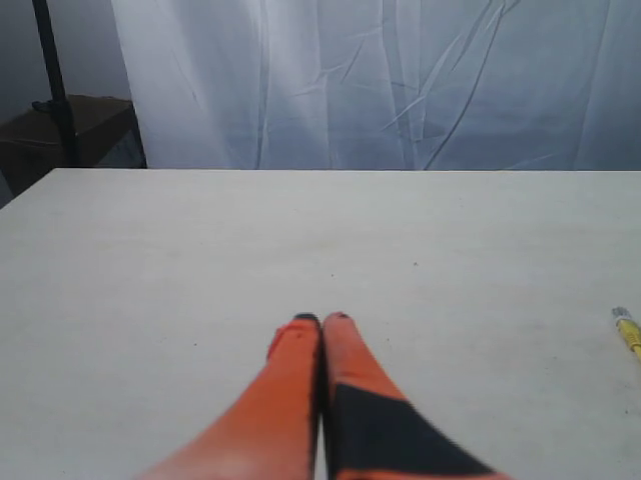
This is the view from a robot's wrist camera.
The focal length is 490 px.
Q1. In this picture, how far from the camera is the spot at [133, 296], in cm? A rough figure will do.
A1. 45

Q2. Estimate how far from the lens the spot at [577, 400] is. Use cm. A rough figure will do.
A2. 34

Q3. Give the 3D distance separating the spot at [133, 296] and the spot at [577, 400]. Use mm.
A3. 367

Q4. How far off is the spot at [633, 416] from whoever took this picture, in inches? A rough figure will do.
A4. 13

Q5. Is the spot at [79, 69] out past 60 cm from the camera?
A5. Yes.

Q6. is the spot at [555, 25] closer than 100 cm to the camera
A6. Yes.

